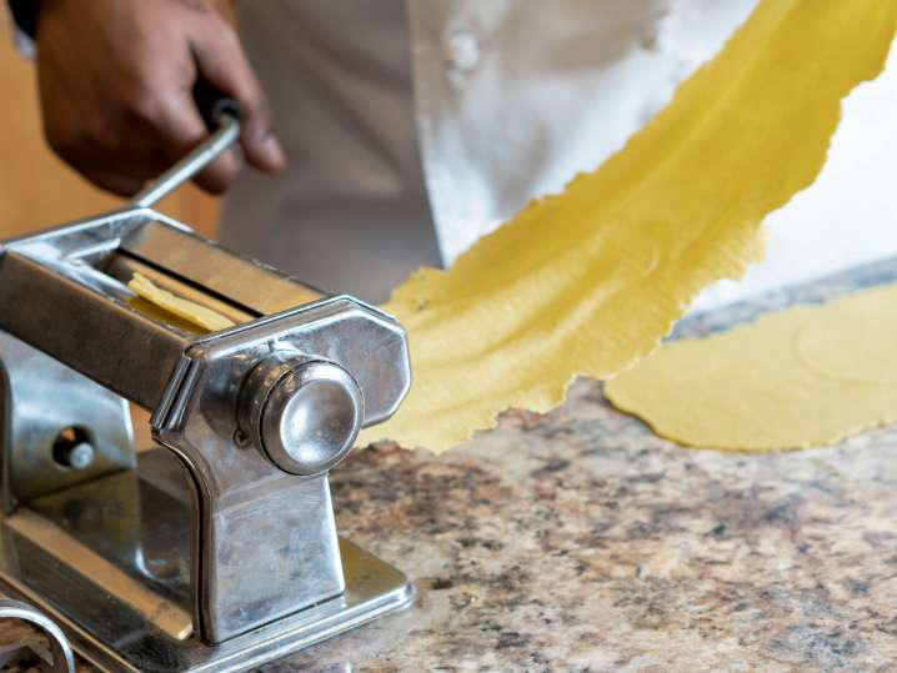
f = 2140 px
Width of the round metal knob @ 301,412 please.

Around 1.8 inches.

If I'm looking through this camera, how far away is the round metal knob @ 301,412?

Around 33.8 inches.

